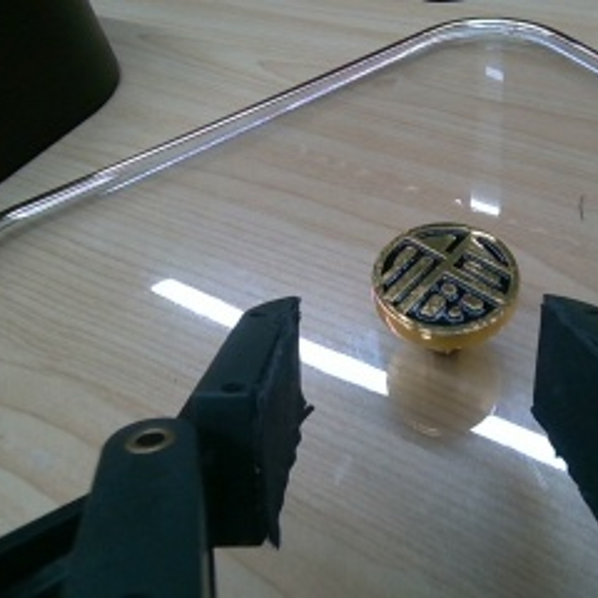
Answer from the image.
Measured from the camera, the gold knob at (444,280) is 12 cm away.
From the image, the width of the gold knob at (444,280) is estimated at 3 cm.
